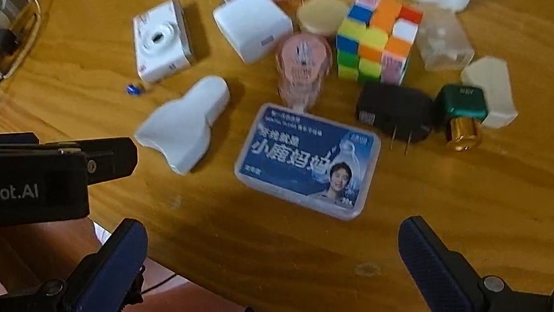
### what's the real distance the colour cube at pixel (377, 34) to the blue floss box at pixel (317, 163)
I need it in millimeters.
101 mm

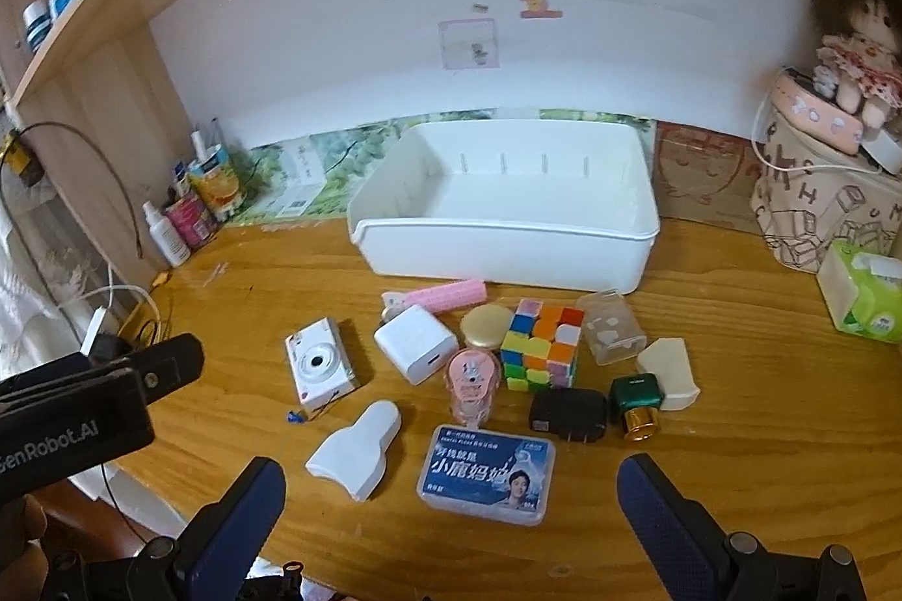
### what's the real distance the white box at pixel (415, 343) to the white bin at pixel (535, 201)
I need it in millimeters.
271 mm

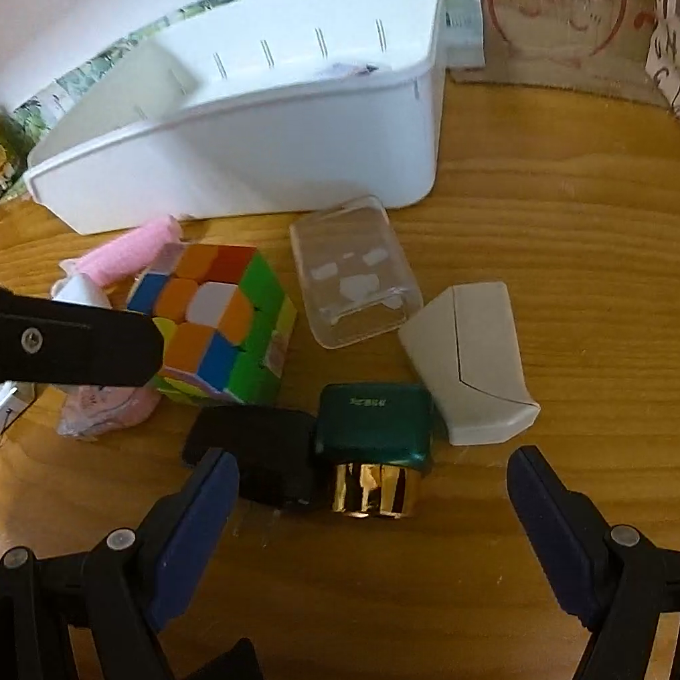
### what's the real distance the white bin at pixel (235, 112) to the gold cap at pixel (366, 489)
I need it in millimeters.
166 mm

